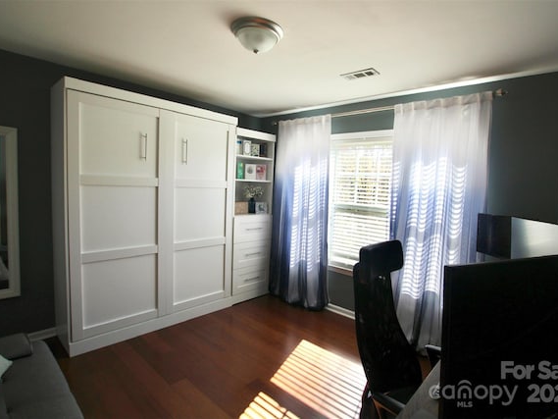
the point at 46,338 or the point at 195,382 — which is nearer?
the point at 195,382

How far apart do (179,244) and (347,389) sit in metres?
1.99

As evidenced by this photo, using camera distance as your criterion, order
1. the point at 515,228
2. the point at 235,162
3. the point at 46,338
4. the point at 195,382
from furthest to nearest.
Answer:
1. the point at 235,162
2. the point at 46,338
3. the point at 195,382
4. the point at 515,228

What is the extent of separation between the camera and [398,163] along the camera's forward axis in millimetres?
2858

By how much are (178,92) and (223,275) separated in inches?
81.3

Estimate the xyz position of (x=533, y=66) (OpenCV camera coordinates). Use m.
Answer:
(1.83, -1.03, 2.12)

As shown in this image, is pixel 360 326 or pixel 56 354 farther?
pixel 56 354

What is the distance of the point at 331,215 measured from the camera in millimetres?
3601

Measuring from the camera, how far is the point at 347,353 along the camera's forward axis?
2683mm

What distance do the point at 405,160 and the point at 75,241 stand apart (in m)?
2.92

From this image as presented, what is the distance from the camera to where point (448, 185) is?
2.55 m

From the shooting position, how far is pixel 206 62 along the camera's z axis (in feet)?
7.75

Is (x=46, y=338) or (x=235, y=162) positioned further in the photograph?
(x=235, y=162)

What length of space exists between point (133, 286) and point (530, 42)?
348cm

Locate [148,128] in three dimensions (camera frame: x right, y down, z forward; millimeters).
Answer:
(-1175, -735, 2773)

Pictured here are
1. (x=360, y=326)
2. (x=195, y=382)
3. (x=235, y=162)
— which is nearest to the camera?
(x=360, y=326)

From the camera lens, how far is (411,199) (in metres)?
2.76

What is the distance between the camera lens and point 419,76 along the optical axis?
7.94 feet

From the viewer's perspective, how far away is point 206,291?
3380 millimetres

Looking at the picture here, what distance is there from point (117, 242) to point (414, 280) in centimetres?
268

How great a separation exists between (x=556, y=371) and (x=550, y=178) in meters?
1.92

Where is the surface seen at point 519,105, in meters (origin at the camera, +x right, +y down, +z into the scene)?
(1.90, -0.82, 2.33)

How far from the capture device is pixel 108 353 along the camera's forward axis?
2.56 metres
